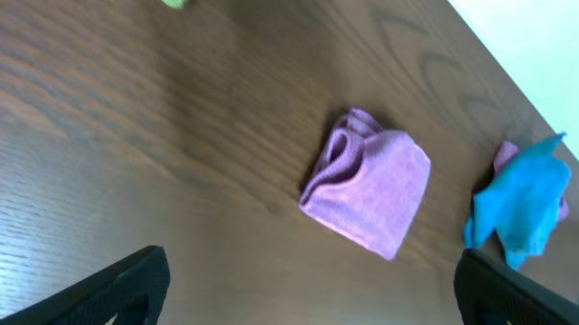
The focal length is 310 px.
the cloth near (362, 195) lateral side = right
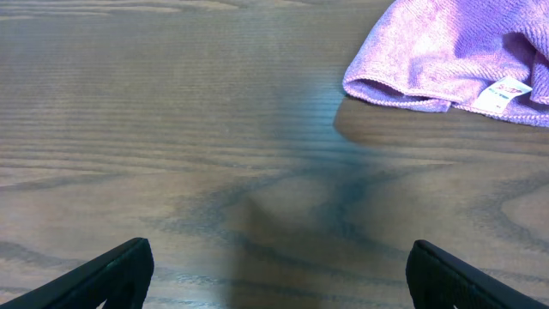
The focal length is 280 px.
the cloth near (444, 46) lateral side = right
